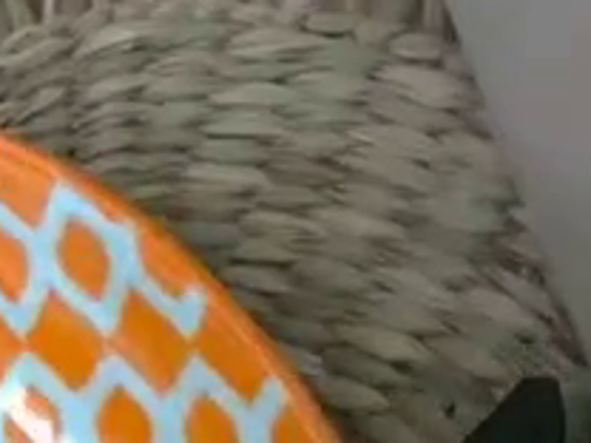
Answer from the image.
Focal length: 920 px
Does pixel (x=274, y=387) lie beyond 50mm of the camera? yep
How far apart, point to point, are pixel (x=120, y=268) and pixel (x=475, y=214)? approximately 48mm
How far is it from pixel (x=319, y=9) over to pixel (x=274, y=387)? approximately 58mm
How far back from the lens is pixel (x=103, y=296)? approximately 130mm
